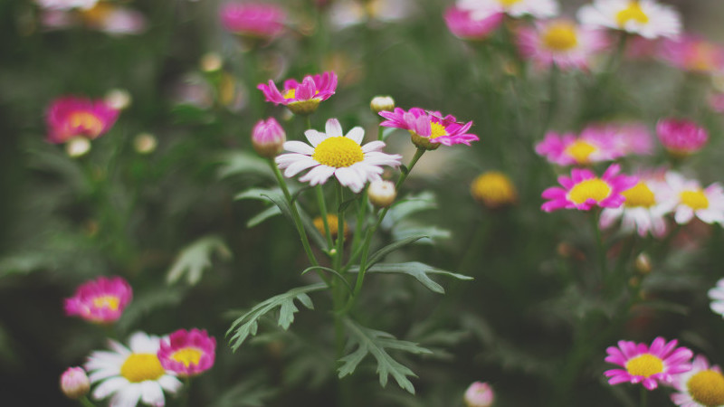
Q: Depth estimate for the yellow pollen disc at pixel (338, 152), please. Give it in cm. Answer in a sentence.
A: The yellow pollen disc at pixel (338, 152) lies at roughly 24.9cm from the camera.
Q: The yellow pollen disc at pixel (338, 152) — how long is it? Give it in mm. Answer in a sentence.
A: The longest measurement of the yellow pollen disc at pixel (338, 152) is around 14mm.
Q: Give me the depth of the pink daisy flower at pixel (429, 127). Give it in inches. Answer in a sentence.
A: The estimated depth of the pink daisy flower at pixel (429, 127) from the camera is 9.6in.
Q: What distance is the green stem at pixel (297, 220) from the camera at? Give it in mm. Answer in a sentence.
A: The camera sees the green stem at pixel (297, 220) at a depth of 258mm.
